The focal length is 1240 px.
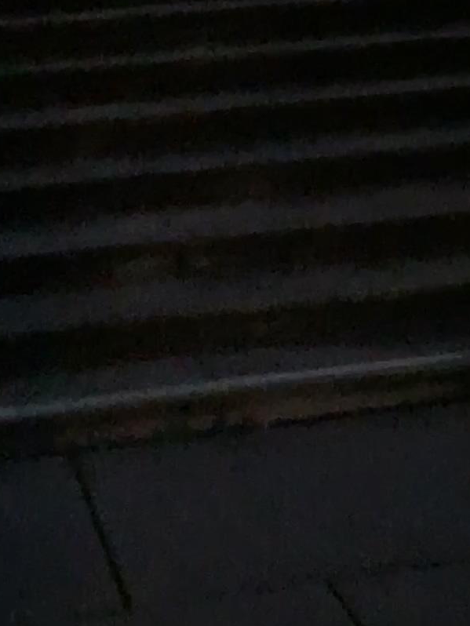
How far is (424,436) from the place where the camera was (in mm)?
3502

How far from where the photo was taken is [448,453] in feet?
11.1

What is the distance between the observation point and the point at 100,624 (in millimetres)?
2507

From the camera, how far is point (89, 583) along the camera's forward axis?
2.67 m

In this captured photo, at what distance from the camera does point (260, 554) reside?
2.82m
